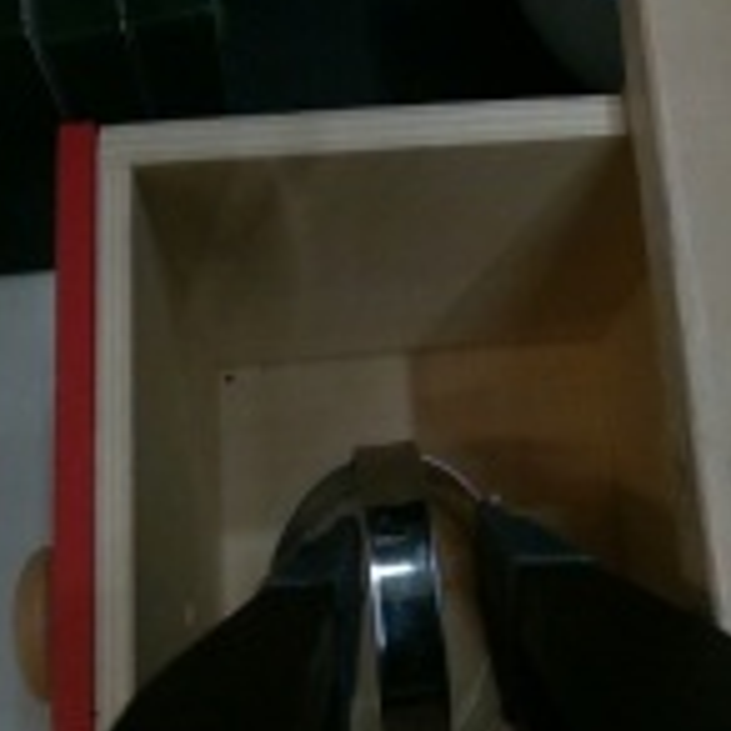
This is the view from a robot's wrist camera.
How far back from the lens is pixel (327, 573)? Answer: 11.1 centimeters
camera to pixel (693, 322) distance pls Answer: 12.0 centimeters
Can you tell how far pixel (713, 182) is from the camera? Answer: 12.6 centimeters
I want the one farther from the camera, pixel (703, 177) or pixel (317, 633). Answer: pixel (703, 177)
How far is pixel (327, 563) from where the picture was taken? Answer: 11.4 centimeters
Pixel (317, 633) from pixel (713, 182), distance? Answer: 8.3 centimeters
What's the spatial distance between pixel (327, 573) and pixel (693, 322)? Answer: 6.3 centimeters
